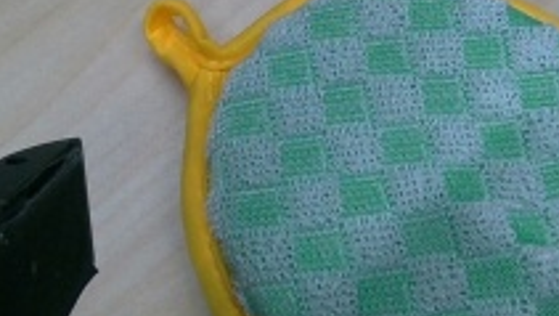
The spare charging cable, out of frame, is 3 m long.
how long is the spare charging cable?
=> 3 m
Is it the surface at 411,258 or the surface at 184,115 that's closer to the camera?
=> The surface at 411,258, by the look of it.
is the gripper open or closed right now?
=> I can't tell, since only one dark finger-like part is visible at the left edge.
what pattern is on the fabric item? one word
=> Checkered
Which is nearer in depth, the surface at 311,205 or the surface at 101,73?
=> Closer: the surface at 311,205
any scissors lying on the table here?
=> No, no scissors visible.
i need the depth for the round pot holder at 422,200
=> Estimated at 130 mm.
